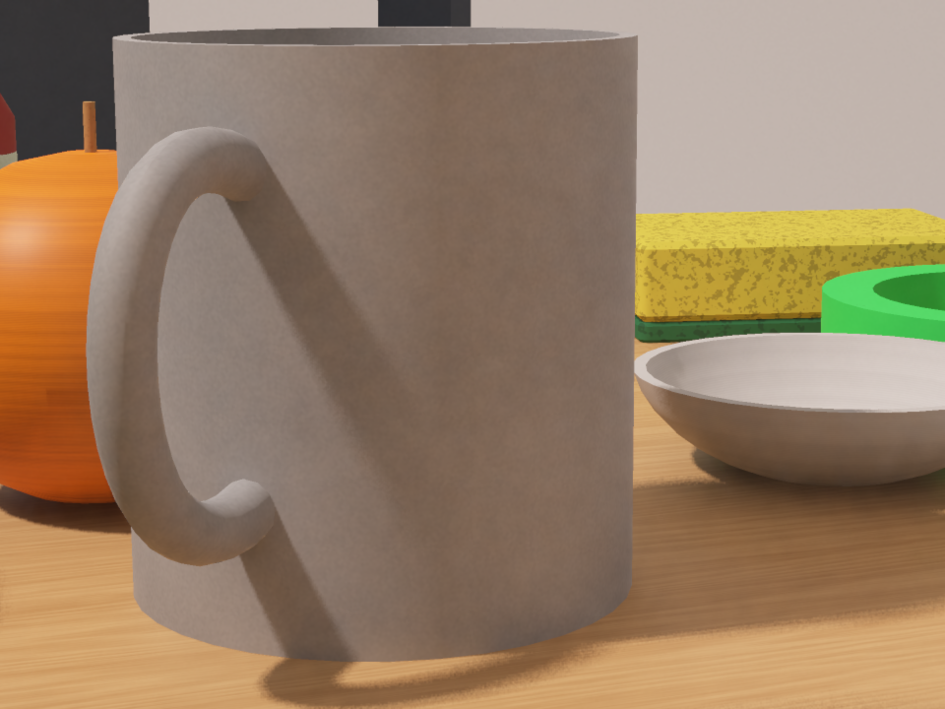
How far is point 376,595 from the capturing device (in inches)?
12.60

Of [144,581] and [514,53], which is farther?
[144,581]

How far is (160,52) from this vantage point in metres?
0.317

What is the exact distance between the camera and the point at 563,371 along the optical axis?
0.326 meters

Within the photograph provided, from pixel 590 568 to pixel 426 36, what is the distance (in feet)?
0.370

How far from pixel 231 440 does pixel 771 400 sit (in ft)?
0.618

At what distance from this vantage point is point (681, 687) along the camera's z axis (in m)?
0.310

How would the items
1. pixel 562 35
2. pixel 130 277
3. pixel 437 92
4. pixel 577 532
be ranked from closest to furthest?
pixel 130 277
pixel 437 92
pixel 577 532
pixel 562 35

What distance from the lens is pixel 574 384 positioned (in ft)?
1.077

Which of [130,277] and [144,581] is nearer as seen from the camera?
[130,277]

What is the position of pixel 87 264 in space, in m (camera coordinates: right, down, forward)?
(-0.073, -0.017, 0.382)

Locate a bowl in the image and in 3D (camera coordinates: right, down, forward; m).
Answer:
[805, 383], at (0.079, 0.007, 0.479)

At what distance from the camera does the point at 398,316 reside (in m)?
0.312

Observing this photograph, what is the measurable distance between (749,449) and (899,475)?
0.032 metres

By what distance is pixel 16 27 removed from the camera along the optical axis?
3.283 metres

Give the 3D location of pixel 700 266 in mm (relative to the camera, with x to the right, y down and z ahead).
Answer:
(66, -26, 586)

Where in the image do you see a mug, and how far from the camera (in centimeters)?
(371, 335), 31.2 centimeters

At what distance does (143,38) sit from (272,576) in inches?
3.91

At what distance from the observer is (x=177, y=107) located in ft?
1.039
